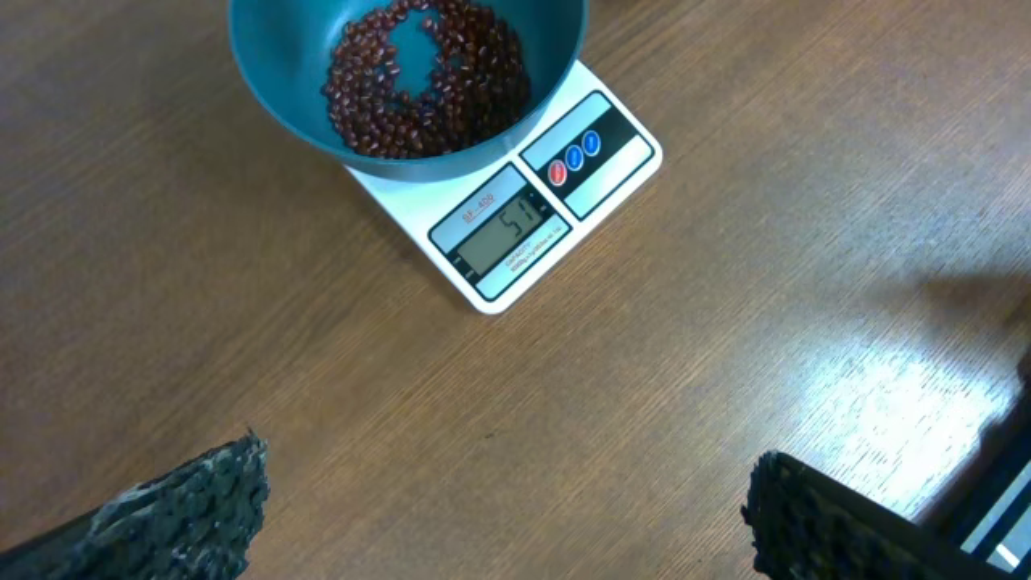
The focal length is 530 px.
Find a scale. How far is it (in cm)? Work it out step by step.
Location: (495, 223)
Edge pixels: (418, 247), (600, 80)
Size in pixels = √((600 - 418)² + (247 - 80)²) = 247 px
True size ≈ 15.5 cm
Depth = focal length · true size / size in pixels = 530 · 15.5 / 247 = 33.3 cm
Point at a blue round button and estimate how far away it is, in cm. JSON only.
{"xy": [592, 139], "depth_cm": 32.3}
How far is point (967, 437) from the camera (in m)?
0.308
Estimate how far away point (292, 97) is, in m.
0.274
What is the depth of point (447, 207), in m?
0.310
